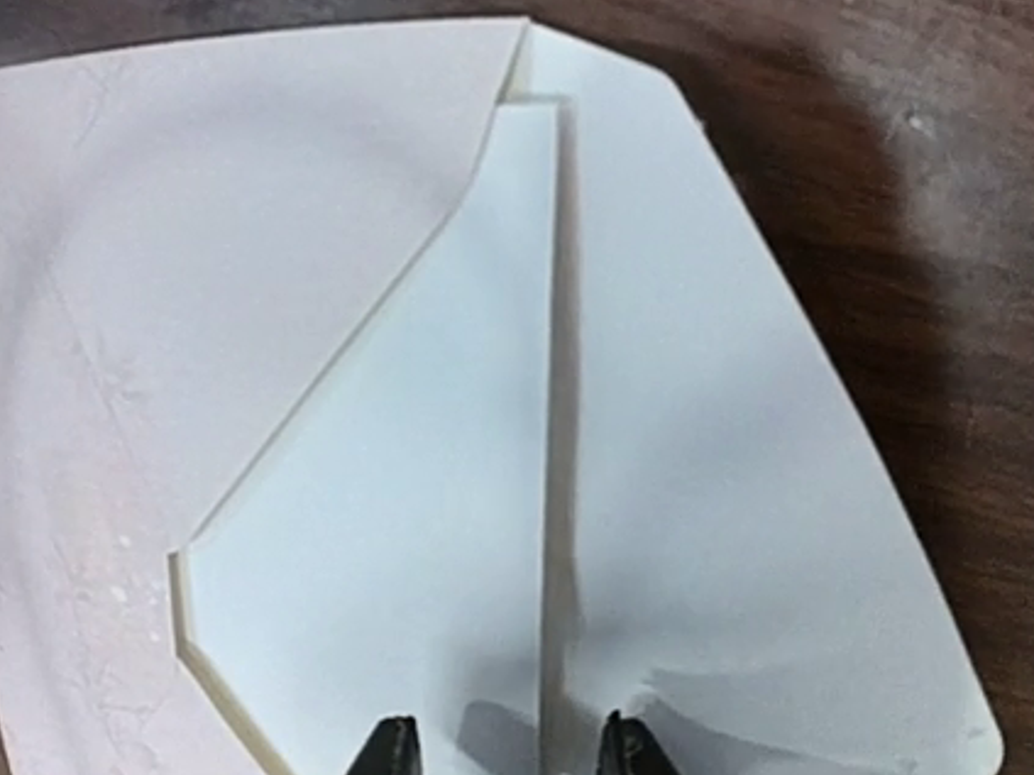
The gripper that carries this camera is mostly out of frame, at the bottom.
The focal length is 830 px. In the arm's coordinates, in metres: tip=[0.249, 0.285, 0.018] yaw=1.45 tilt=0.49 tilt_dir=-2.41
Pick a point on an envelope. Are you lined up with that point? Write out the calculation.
Envelope: at (394, 382)
Spot straight below the gripper: (522, 741)
Offset right in the image ≈ -0.016 m
Offset up in the image ≈ 0.046 m
Image right, in the arm's axes = (cos(yaw), sin(yaw)) = (cos(1.45), sin(1.45)) = (0.121, 0.993)
Image up, in the arm's axes = (-sin(yaw), cos(yaw)) = (-0.993, 0.121)
Move = offset right × image right + offset up × image up = -0.016 × (0.121, 0.993) + 0.046 × (-0.993, 0.121) = (-0.048, -0.010) m
Goal = tip + move = (0.249, 0.285) + (-0.048, -0.010) = (0.201, 0.275) m
Distance to move = √((-0.048)² + (-0.010)²) = 0.049 m
Lined up (within 0.02 m)? 0.049 ≥ 0.02, so no
